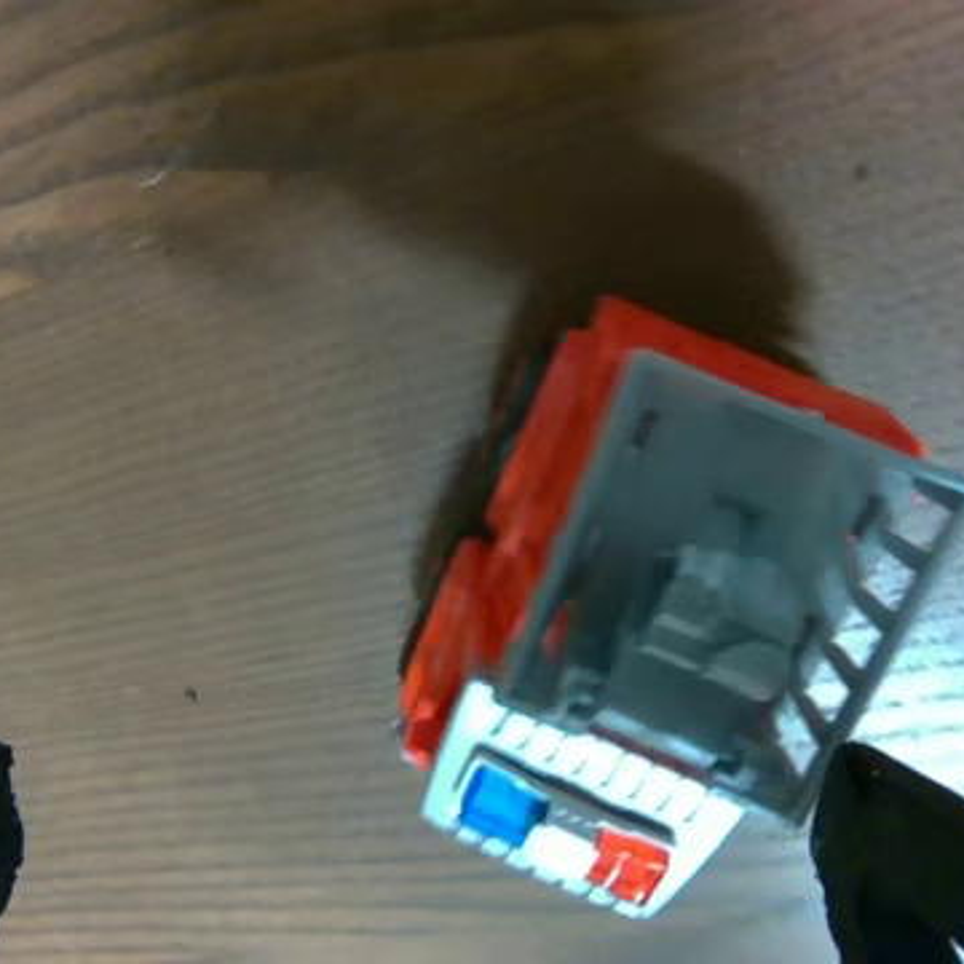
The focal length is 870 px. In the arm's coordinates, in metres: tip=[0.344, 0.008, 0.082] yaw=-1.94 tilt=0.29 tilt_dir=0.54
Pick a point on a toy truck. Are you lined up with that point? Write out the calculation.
Toy truck: at (692, 566)
Spot straight below the gripper: (484, 565)
Offset right in the image ≈ 0.032 m
Offset up in the image ≈ 0.020 m
Image right, in the arm's axes = (cos(yaw), sin(yaw)) = (cos(-1.94), sin(-1.94)) = (-0.361, -0.933)
Image up, in the arm's axes = (-sin(yaw), cos(yaw)) = (0.933, -0.361)
Move = offset right × image right + offset up × image up = 0.032 × (-0.361, -0.933) + 0.020 × (0.933, -0.361) = (0.007, -0.037) m
Target = tip + move = (0.344, 0.008) + (0.007, -0.037) = (0.351, -0.029) m
Length of the move = √(0.007² + (-0.037)²) = 0.038 m
Lined up (within 0.02 m)? 0.038 ≥ 0.02, so no
